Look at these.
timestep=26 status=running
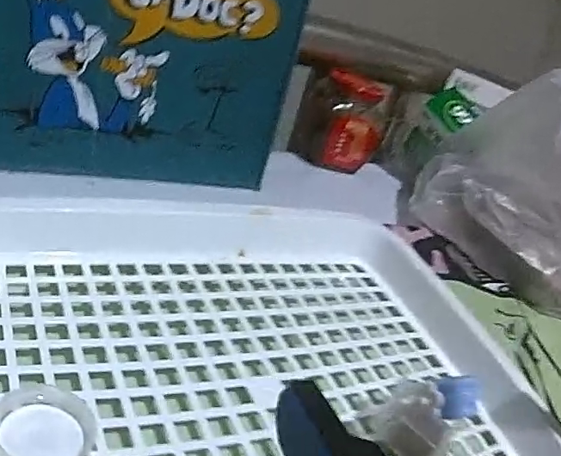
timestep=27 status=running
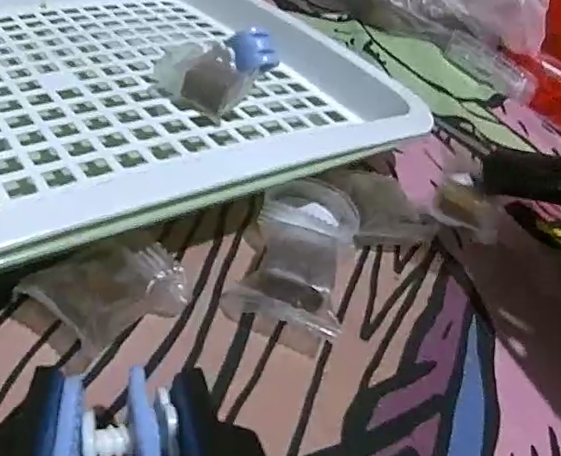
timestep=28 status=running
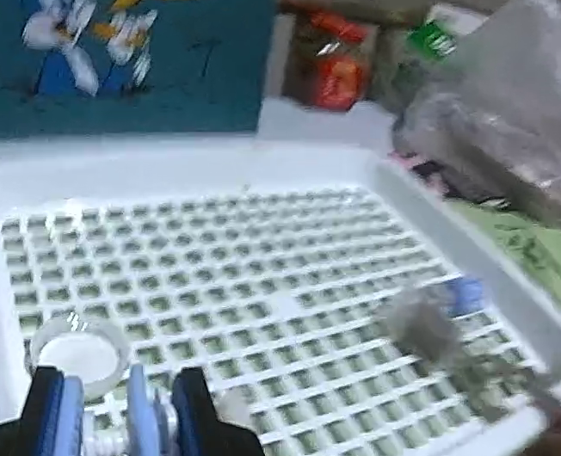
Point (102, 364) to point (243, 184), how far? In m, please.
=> I'd say 0.186 m.
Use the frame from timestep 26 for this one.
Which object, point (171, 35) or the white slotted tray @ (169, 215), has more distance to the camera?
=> Point (171, 35) lies farther out.
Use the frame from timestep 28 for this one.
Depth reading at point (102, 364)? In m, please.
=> About 0.210 m from the camera.
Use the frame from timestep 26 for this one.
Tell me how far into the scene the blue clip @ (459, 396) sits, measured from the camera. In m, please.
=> 0.252 m, roughly.
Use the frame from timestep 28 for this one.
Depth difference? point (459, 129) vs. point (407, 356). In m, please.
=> Looks like 0.230 m.
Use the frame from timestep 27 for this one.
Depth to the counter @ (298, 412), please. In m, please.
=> The counter @ (298, 412) sits about 0.160 m away.
